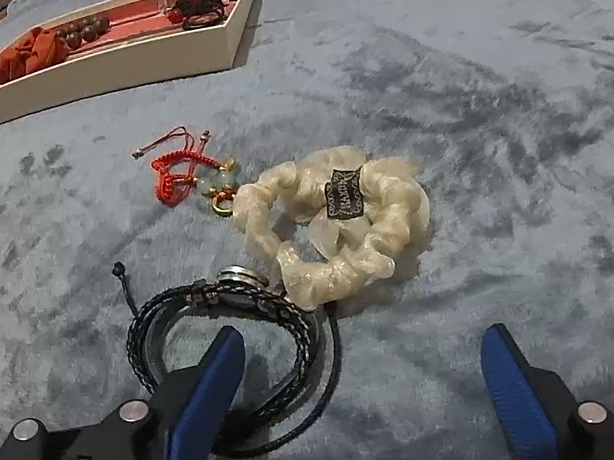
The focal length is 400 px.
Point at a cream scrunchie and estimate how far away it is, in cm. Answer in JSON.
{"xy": [360, 251], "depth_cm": 13.3}
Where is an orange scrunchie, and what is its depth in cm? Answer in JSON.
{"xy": [41, 47], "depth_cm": 29.1}
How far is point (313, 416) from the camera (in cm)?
11.2
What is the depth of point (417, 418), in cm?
10.9
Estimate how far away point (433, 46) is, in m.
0.277
